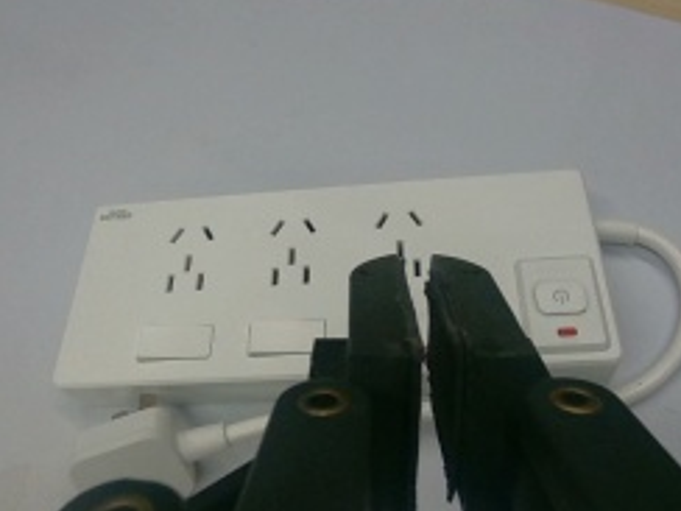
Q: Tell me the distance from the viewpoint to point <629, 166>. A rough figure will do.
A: ~274 mm
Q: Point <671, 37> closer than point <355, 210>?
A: no
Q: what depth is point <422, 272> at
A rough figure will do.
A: ~235 mm
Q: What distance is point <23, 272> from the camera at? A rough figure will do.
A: ~297 mm
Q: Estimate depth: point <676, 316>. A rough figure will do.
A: ~234 mm
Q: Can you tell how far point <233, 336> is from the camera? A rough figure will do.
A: ~234 mm
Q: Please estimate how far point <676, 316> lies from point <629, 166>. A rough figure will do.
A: ~77 mm
